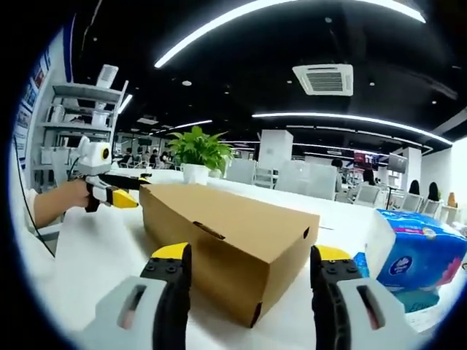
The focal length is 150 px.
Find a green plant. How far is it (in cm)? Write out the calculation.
Location: (195, 147)
Edge pixels: (196, 164), (203, 133)
Size in pixels = √((203 - 196)² + (164 - 133)²) = 32 px
Real size ≈ 17.0 cm
Distance = focal length × real size / size in pixels = 150 × 17.0 / 32 = 79.7 cm
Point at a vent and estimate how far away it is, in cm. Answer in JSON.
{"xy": [319, 79], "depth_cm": 193.2}
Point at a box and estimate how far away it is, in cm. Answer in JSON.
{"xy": [250, 243], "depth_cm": 10.9}
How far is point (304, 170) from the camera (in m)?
1.126
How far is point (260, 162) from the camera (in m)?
5.531
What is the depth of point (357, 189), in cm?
208.8
